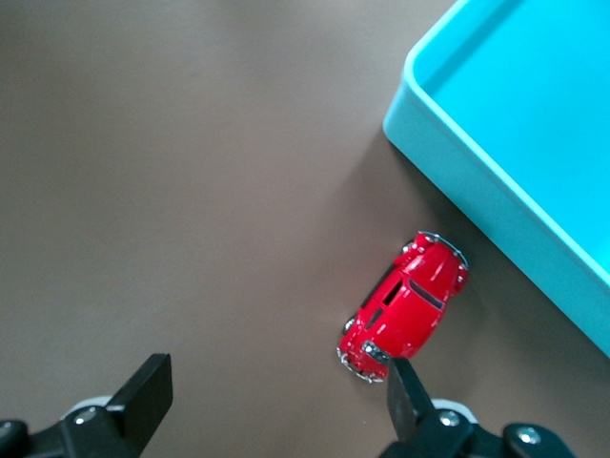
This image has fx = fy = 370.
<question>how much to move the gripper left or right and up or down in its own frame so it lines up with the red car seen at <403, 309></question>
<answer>The in-plane displacement from the gripper axis to the red car seen at <403, 309> amounts to 55 mm to the right and 23 mm up.</answer>
